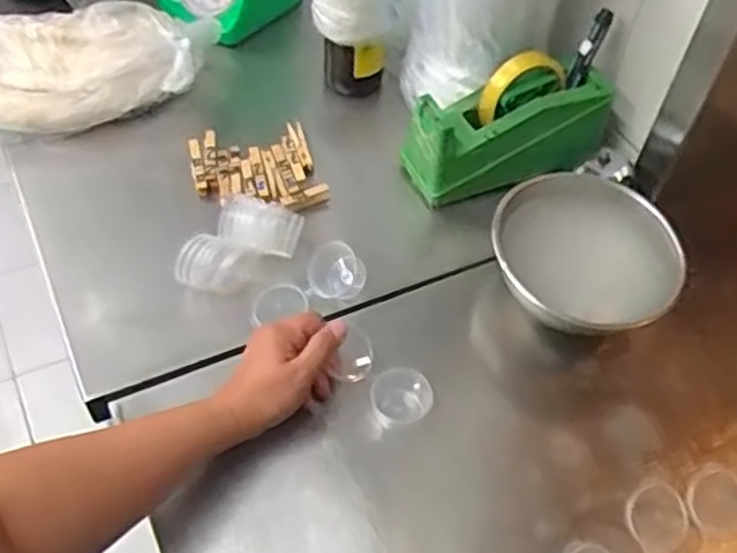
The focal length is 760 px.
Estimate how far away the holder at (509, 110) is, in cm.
77.7
